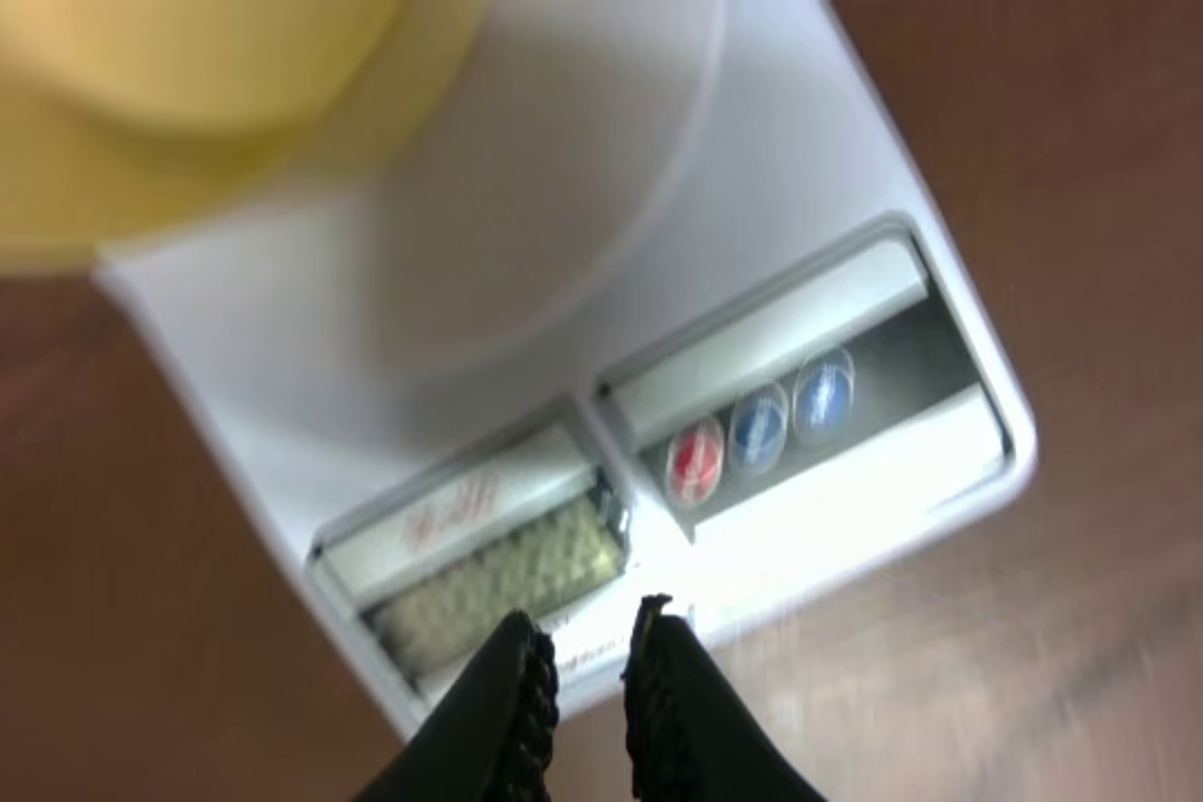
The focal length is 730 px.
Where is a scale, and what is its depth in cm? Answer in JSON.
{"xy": [584, 368], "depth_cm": 14.5}
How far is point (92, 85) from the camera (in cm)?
13.1
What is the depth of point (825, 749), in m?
0.172
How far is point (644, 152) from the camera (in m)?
0.128
